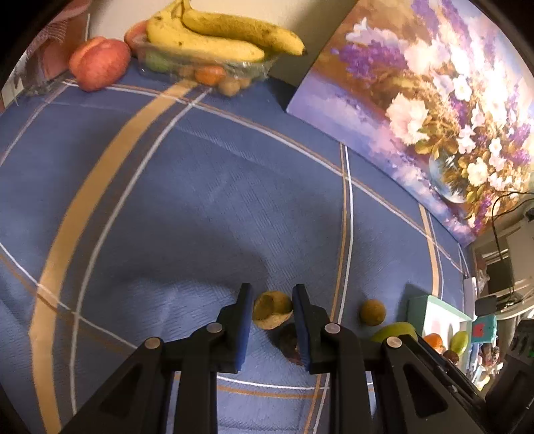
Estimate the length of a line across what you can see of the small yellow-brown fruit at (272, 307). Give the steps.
Real size: about 2.4 cm
Edges: (272, 290), (272, 329)
Size in pixels = 329 - 290 = 39 px
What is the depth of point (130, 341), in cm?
9.5
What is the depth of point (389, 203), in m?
0.250
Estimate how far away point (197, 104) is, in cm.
17.9
